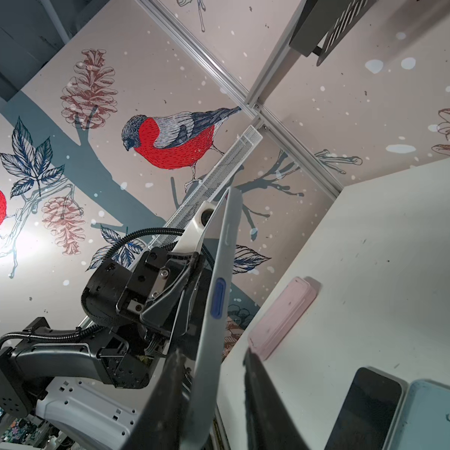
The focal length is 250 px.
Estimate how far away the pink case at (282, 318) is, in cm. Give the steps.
Physical span ≈ 7.0 cm
Edges: (269, 308), (291, 326)
Apparent span = √((291 - 269)² + (326 - 308)²) = 28 px
Distance = focal length · physical span / apparent span = 250 · 7.0 / 28 = 62.5 cm
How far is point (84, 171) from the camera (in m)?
0.769
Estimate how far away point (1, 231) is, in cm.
71.8
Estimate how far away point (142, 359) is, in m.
0.321
